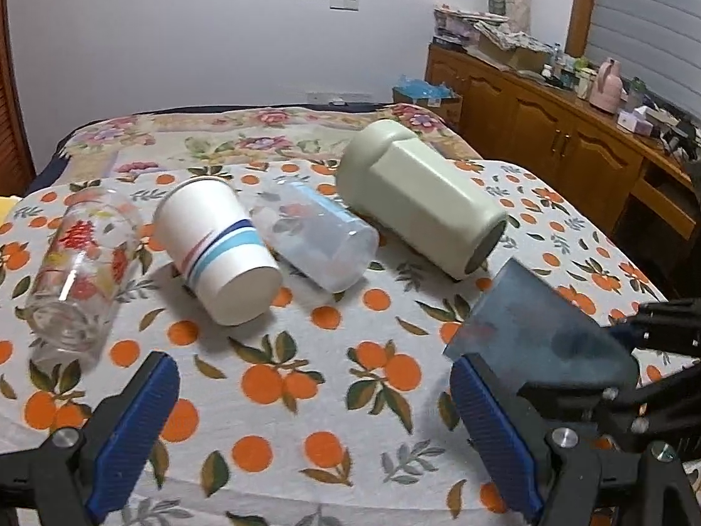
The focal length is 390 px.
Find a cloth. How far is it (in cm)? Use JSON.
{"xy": [296, 511], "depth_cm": 15.5}
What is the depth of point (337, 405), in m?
0.207
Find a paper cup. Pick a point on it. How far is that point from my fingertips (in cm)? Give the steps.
Where the fingertips would meet: at (316, 352), depth ≈ 13.1 cm
Paper cup: at (206, 230), depth ≈ 23.1 cm
Ahead = object depth − fingertip depth = 23.1 − 13.1 = 10.0 cm
Right of the fingertips ≈ -6.8 cm
Down from the fingertips ≈ -4.8 cm
Straight-line distance = √(ahead² + right² + down²) = √(10.0² + (-6.8)² + (-4.8)²) = 13.0 cm
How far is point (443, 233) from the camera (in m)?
0.272
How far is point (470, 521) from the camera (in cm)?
15.1
